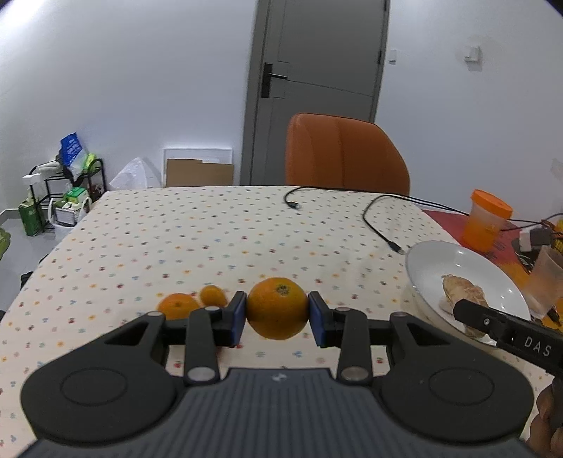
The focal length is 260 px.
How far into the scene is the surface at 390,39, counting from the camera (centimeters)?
126.5
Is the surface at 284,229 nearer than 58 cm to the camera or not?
Yes
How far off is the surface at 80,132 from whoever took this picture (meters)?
1.308
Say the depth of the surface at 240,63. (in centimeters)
132.6
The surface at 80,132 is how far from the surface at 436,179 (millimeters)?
2173
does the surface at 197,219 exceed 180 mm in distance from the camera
Yes
